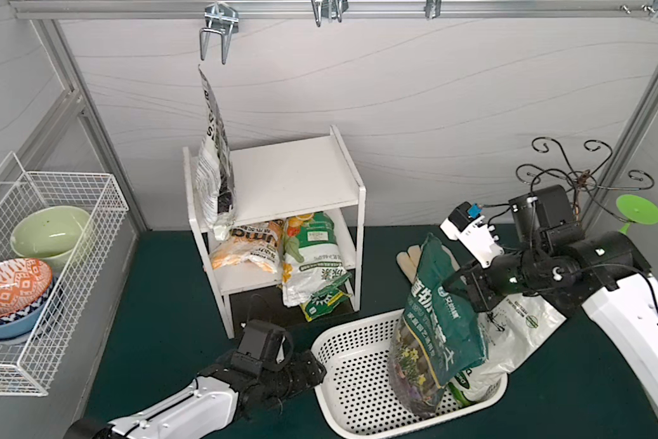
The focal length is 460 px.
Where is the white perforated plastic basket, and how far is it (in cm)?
(350, 367), 97.3 cm
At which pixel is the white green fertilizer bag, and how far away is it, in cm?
(511, 329), 82.2 cm
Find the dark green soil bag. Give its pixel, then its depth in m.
(439, 336), 0.728 m
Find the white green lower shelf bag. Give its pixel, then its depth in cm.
(313, 261), 89.3 cm
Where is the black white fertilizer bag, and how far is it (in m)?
(216, 195), 0.689 m
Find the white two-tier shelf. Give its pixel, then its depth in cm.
(298, 178), 86.8 cm
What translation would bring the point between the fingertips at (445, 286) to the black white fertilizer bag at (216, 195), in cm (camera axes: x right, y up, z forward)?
-35.1, 13.7, -5.2
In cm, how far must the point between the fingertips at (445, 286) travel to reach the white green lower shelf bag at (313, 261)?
27.2
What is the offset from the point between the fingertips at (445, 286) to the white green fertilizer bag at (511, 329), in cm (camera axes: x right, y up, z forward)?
13.4, -7.8, 8.2
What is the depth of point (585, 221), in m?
1.233
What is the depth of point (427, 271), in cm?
75.7
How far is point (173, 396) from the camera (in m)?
0.567
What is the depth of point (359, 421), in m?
0.897
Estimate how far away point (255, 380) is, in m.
0.678
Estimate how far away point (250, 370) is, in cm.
70.7
